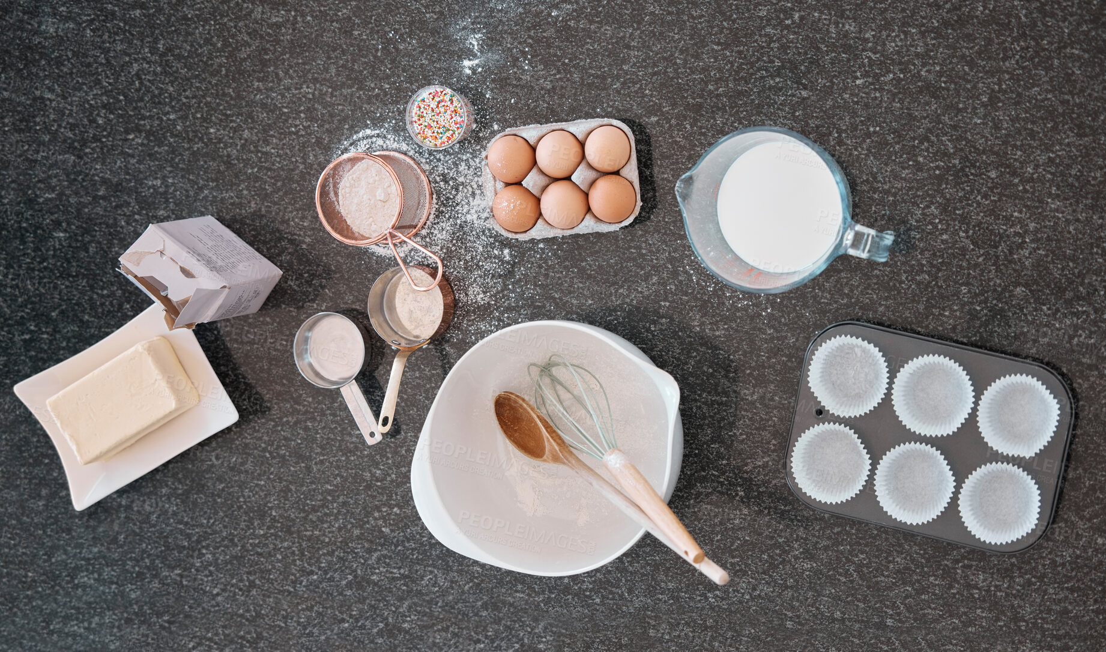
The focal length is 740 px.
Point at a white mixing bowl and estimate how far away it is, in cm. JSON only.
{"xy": [529, 490], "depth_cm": 68.1}
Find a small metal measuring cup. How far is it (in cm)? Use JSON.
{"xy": [399, 329], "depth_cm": 73.7}
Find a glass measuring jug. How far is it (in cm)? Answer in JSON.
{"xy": [771, 211], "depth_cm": 65.1}
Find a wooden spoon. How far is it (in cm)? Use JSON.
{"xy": [558, 451], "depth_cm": 64.5}
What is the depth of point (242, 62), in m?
0.755
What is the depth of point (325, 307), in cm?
75.6
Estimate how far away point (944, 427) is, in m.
0.715
